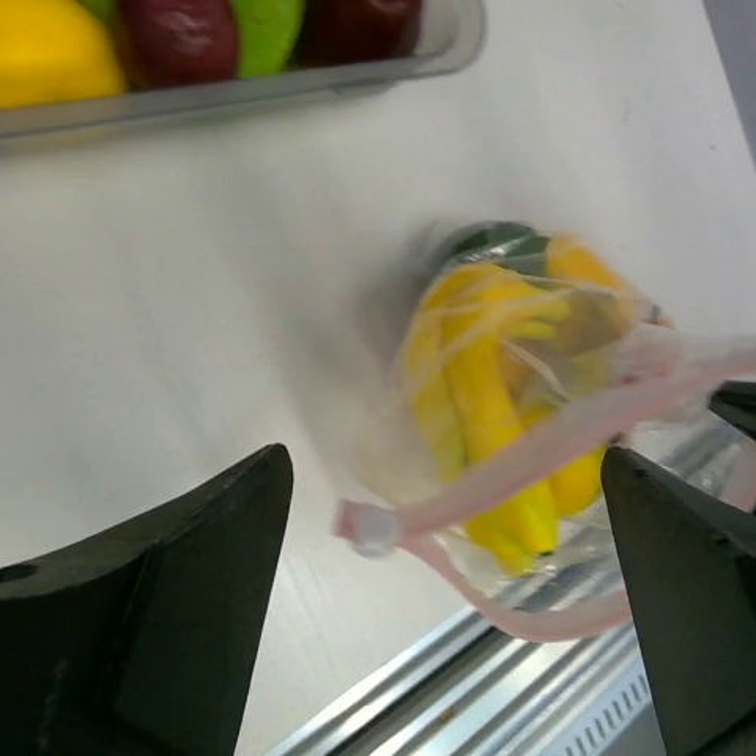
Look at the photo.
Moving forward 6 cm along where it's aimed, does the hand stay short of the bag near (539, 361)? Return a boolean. true
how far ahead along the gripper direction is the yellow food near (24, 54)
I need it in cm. approximately 19.8 cm
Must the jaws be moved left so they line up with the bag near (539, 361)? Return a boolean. false
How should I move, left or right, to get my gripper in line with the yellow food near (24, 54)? left
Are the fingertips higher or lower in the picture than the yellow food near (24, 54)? lower
